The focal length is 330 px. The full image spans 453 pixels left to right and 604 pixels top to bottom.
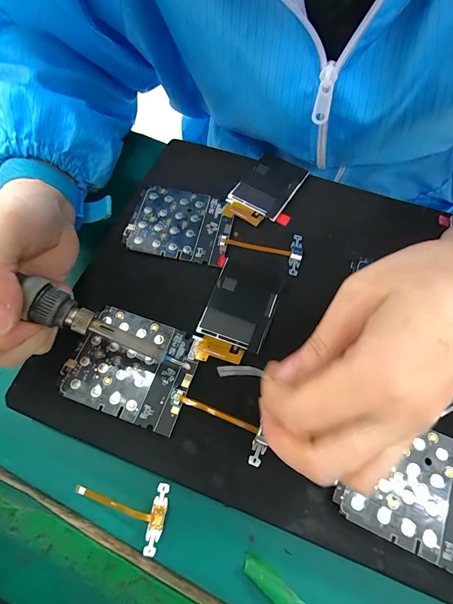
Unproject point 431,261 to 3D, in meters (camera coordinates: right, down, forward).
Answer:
(0.088, -0.017, 0.141)

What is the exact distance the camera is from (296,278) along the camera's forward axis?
9.24 inches

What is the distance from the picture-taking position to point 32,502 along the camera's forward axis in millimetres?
184

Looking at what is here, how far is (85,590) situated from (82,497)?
0.046 metres

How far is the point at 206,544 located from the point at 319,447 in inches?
4.24

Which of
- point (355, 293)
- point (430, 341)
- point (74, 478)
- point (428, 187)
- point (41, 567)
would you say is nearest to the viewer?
point (430, 341)

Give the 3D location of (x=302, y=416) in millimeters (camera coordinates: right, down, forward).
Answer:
(32, 48, 137)

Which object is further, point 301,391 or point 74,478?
point 74,478

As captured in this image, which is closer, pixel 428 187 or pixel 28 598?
pixel 28 598

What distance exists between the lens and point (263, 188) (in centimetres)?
26.5

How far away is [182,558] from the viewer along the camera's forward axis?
0.185 meters

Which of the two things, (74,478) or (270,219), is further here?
(270,219)

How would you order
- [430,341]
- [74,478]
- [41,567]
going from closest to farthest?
[430,341]
[41,567]
[74,478]

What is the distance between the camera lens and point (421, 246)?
151 mm

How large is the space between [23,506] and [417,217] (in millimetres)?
329

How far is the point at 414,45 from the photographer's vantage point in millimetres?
177

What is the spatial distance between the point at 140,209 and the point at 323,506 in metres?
0.230

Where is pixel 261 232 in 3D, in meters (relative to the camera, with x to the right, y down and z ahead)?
(0.027, -0.053, 0.250)

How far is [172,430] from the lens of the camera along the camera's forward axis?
7.51 inches

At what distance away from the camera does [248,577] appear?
0.183 meters

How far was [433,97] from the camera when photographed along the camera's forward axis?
200 mm

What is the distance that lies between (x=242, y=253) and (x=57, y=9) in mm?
211

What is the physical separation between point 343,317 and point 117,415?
0.453 feet
